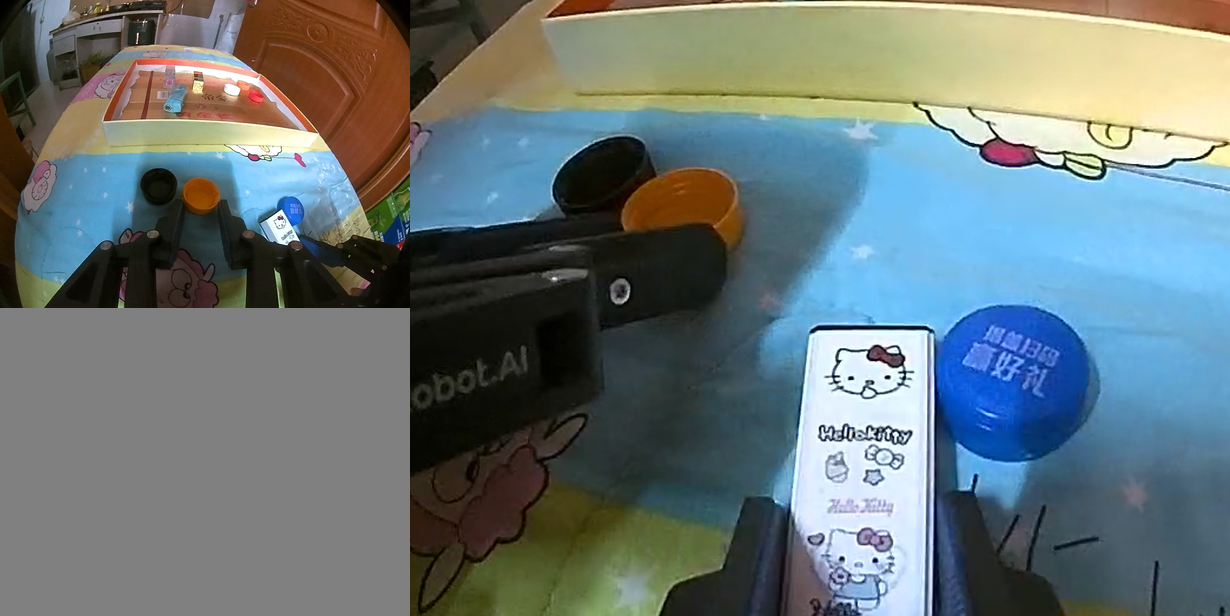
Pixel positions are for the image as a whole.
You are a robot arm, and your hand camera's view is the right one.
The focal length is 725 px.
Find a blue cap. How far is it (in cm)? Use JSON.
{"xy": [1020, 384], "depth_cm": 12.9}
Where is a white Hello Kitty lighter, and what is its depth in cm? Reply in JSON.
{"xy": [866, 522], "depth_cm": 11.8}
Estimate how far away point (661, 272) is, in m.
0.147
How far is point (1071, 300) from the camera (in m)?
0.156
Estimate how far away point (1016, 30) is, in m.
0.178
